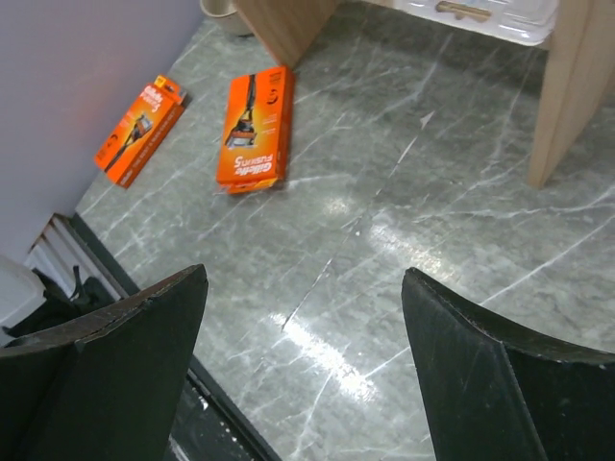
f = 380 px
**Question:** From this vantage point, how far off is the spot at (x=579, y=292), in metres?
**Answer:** 0.34 metres

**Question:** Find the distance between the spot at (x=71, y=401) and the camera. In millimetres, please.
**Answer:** 69 millimetres

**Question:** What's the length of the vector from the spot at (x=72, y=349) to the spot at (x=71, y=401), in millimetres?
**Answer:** 9 millimetres

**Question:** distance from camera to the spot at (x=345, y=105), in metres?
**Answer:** 0.52 metres

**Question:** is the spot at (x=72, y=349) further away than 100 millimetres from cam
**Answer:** No

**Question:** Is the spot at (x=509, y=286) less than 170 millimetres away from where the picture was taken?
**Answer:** No

